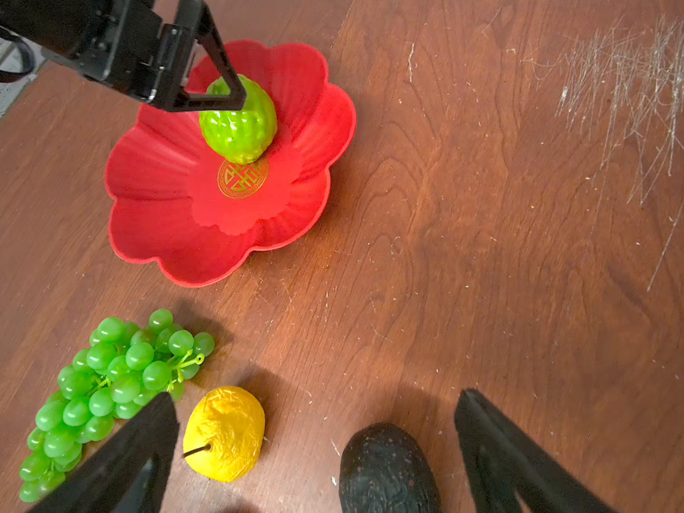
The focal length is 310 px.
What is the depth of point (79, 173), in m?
0.414
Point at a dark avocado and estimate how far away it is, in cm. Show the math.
Location: (386, 470)
Opposite edges: (340, 467), (429, 467)
Apparent size = 429 - 340 = 89 px
True size ≈ 5.0 cm
Depth = focal length · true size / apparent size = 310 · 5.0 / 89 = 17.4 cm
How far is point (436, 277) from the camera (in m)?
0.249
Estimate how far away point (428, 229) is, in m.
0.265
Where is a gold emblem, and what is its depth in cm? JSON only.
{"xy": [242, 179], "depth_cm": 33.2}
